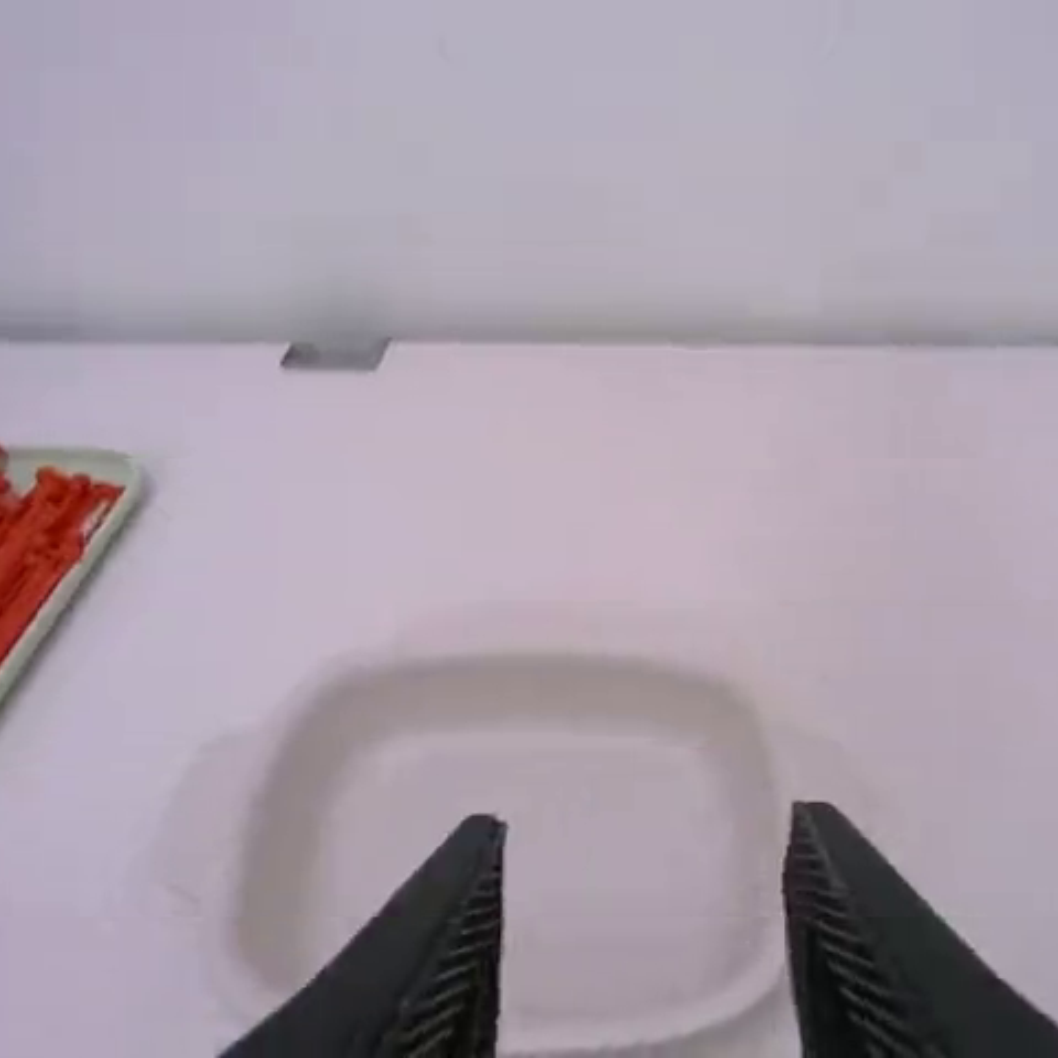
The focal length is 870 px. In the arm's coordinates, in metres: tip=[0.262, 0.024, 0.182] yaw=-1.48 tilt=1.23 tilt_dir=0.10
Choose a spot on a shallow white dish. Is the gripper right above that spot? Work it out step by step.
Shallow white dish: at (627, 772)
Going straight down, the gripper lands: below the image
Offset right in the image ≈ -0.015 m
Offset up in the image ≈ 0.133 m
Image right, in the arm's axes = (cos(yaw), sin(yaw)) = (cos(-1.48), sin(-1.48)) = (0.091, -0.996)
Image up, in the arm's axes = (-sin(yaw), cos(yaw)) = (0.996, 0.091)
Move = offset right × image right + offset up × image up = -0.015 × (0.091, -0.996) + 0.133 × (0.996, 0.091) = (0.131, 0.027) m
Goal = tip + move = (0.262, 0.024) + (0.131, 0.027) = (0.393, 0.051) m
Length of the move = √(0.131² + 0.027²) = 0.134 m
Lined up (within 0.02 m)? 0.134 ≥ 0.02, so no
